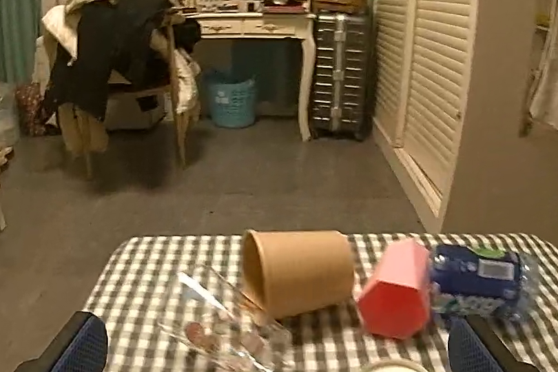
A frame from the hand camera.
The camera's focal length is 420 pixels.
Would a left-to-right scan of this photo reach the brown paper cup near (300, 280) before the pink faceted cup near (395, 299)?
yes
If someone who confuses left with right were asked to point at the object on the left here, which would they point at, the pink faceted cup near (395, 299) or the brown paper cup near (300, 280)?
the pink faceted cup
